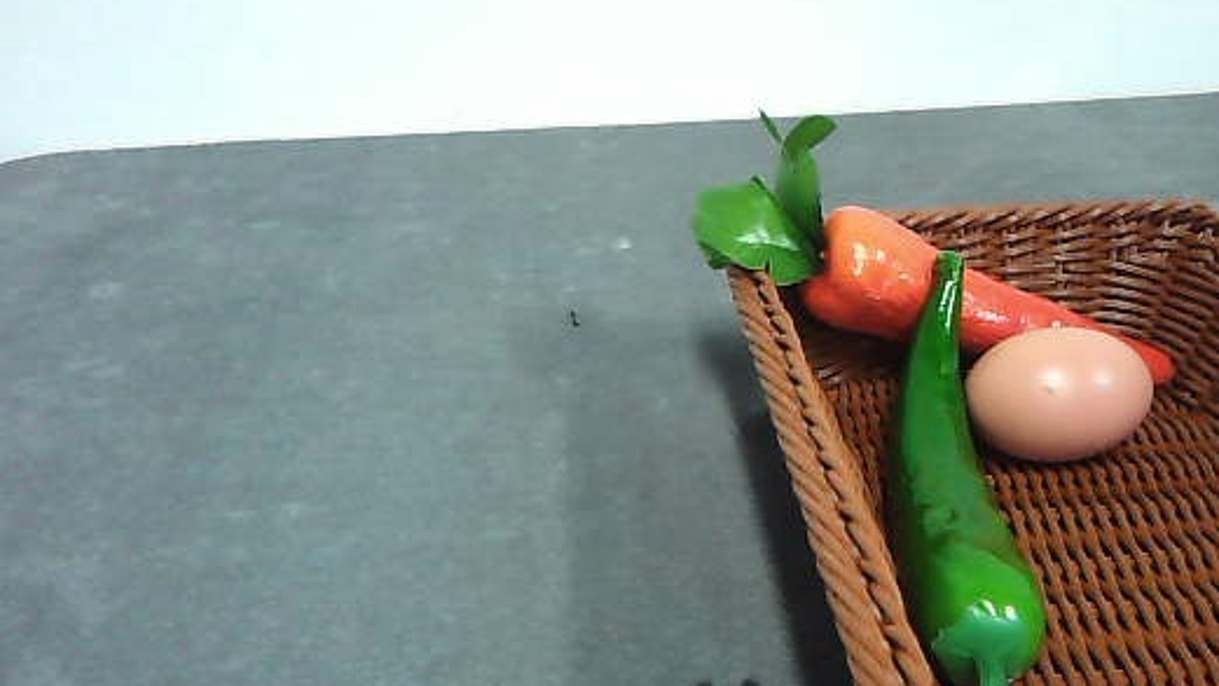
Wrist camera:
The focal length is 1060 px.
If the photo were rotated 90 degrees clockwise, which would be further right: the pinkish-tan egg @ column 1056, row 394 or the green pepper @ column 974, row 595?
A) the pinkish-tan egg
B) the green pepper
Answer: A) the pinkish-tan egg
With view-space z negative in front of the camera, would the red-orange carrot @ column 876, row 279 or the green pepper @ column 974, row 595 have a z of greater magnitude? Pick the green pepper @ column 974, row 595 or the red-orange carrot.
A) the red-orange carrot
B) the green pepper
Answer: A) the red-orange carrot
With two side-by-side cameras at this spot, which would have the bigger pixel offset between views: the green pepper @ column 974, row 595 or the red-orange carrot?
A) the green pepper
B) the red-orange carrot
Answer: A) the green pepper
To set a sponge in the same half of the image as the pinkish-tan egg @ column 1056, row 394, should the robot put it in the left or right half?
A) left
B) right
Answer: B) right
To move the red-orange carrot to the centre of the picture, should it be slid right or left?
A) right
B) left
Answer: B) left
Sliding a ruler held flat across the picture from its bottom edge upward, which of the red-orange carrot or the pinkish-tan egg @ column 1056, row 394 does the ruler reach first?
A) the red-orange carrot
B) the pinkish-tan egg
Answer: B) the pinkish-tan egg
